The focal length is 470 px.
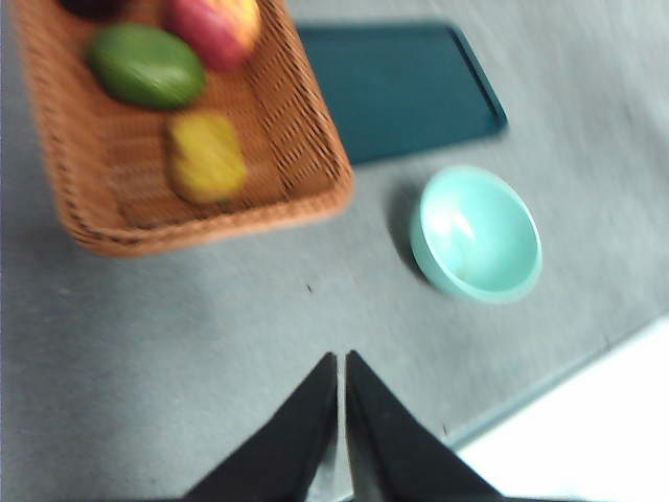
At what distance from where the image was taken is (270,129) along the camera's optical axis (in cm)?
40.4

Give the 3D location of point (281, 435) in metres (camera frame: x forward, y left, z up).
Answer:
(0.082, 0.011, -0.032)

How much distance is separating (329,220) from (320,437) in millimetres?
334

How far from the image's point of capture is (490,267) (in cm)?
44.3

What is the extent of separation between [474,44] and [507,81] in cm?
6.1

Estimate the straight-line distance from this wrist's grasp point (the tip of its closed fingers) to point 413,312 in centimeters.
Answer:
29.9

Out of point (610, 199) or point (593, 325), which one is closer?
point (593, 325)

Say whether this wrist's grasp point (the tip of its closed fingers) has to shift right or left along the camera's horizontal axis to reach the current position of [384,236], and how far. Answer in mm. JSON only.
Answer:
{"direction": "right", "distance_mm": 37}

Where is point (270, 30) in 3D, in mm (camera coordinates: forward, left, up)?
(399, 60, 185)

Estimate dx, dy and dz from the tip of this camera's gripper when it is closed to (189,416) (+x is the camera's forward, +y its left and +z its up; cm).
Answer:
(19.5, 10.3, -8.1)

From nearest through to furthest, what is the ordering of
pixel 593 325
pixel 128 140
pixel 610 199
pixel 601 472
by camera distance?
pixel 128 140 → pixel 601 472 → pixel 593 325 → pixel 610 199

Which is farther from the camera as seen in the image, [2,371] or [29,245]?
[29,245]

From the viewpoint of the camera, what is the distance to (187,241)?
0.300 metres

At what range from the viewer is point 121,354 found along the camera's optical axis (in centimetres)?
31.6

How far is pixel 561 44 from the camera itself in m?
0.657

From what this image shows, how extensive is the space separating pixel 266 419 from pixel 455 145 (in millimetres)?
336

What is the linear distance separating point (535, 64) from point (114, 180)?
20.88 inches

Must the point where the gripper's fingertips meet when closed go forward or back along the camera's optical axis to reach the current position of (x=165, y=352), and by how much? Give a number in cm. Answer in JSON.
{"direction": "forward", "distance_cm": 20.3}

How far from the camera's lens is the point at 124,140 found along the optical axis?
35.9 cm

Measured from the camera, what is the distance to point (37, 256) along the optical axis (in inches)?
12.48

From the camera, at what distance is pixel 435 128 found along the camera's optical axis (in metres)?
0.502

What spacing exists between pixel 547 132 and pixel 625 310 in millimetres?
223

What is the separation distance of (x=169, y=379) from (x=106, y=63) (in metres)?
0.224

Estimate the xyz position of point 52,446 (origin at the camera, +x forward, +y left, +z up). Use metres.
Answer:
(0.284, 0.173, -0.116)

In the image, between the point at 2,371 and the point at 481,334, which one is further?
the point at 481,334

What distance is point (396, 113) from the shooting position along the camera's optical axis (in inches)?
19.22

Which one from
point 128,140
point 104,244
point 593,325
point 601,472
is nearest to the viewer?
point 104,244
